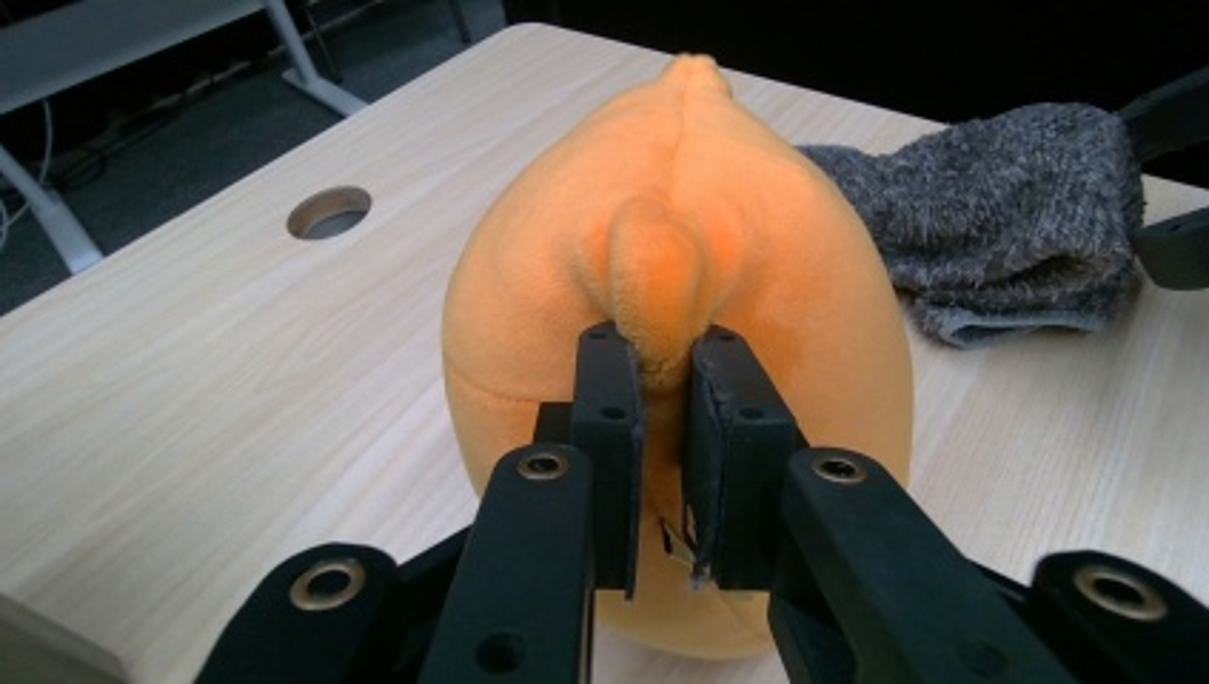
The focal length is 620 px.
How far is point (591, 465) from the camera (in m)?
0.079
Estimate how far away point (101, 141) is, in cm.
181.8
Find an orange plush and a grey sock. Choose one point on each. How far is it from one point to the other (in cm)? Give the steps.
Orange plush: pixel (668, 229), depth ≈ 9.4 cm
Grey sock: pixel (1002, 206), depth ≈ 22.2 cm
Difference in the image plane ≈ 13.8 cm
Depth difference = 22.2 - 9.4 = 12.8 cm
Total distance = √(difference in the image plane² + depth difference²) = √(13.8² + 12.8²) = 18.8 cm
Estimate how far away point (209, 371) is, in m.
0.286
